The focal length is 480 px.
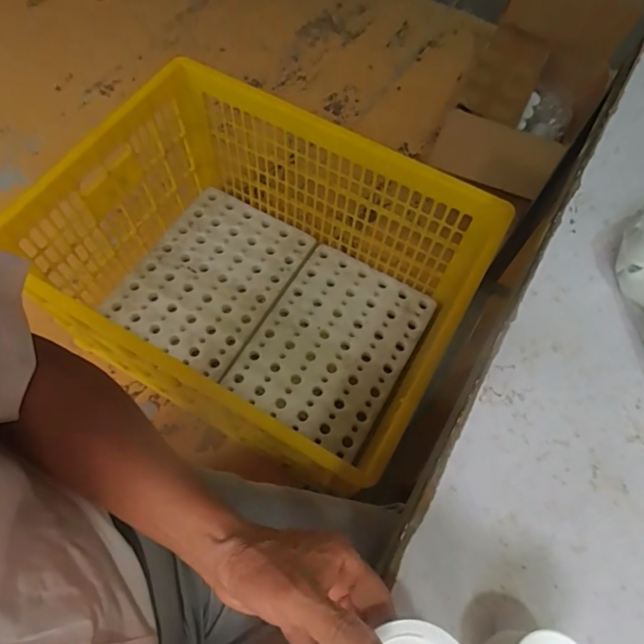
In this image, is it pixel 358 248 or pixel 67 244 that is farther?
pixel 358 248

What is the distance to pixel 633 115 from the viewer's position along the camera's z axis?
1.963 feet

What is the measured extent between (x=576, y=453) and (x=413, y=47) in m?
1.724

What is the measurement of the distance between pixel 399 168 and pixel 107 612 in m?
0.943

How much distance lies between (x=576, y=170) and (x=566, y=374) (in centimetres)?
26.6

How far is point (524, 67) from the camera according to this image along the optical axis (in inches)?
58.61

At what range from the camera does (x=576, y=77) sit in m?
1.481

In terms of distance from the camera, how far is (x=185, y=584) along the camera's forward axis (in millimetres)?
443

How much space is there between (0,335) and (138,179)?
3.145 ft

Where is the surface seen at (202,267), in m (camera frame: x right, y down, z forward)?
(-0.331, -0.152, 1.323)

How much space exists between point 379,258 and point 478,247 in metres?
0.312

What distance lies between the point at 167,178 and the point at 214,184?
0.151 metres

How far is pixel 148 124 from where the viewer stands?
3.593 ft

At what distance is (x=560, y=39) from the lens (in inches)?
56.33

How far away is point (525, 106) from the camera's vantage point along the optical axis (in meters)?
1.376

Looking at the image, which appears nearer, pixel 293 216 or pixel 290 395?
pixel 290 395

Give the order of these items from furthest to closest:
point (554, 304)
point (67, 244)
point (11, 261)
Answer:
point (67, 244) > point (554, 304) > point (11, 261)

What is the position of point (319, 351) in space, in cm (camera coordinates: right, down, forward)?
(-0.7, 7.6, 122.7)

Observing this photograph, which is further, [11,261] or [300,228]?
[300,228]

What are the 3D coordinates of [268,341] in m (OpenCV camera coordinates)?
(-0.138, 0.051, 1.230)

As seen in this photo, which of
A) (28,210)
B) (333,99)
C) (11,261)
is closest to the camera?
(11,261)

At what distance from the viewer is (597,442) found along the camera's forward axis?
0.424m

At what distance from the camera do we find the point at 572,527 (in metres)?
0.391
